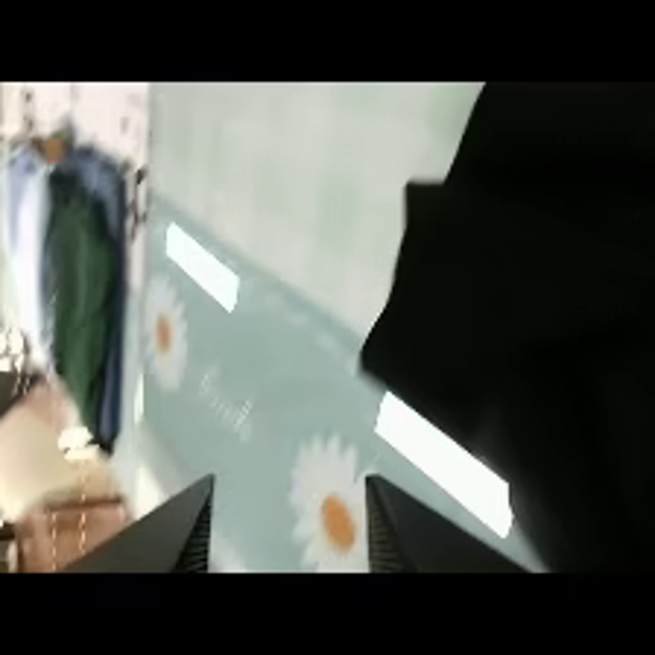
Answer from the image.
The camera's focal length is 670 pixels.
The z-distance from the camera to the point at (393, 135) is 33.7 cm.
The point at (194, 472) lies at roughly 64.6 cm from the camera.
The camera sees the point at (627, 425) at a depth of 24.2 cm.
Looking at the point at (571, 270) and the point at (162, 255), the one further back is the point at (162, 255).
